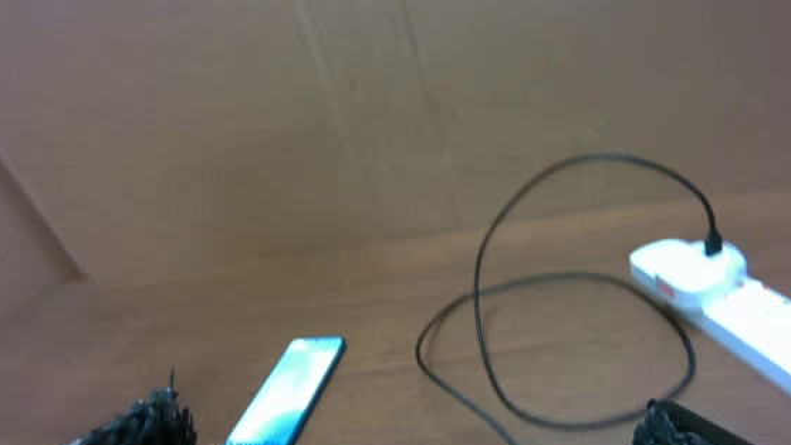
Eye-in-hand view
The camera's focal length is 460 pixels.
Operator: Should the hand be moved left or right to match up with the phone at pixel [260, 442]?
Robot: left
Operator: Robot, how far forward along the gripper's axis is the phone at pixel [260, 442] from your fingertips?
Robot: around 246 millimetres
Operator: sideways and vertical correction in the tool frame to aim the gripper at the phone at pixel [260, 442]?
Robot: 156 millimetres to the left and 270 millimetres down
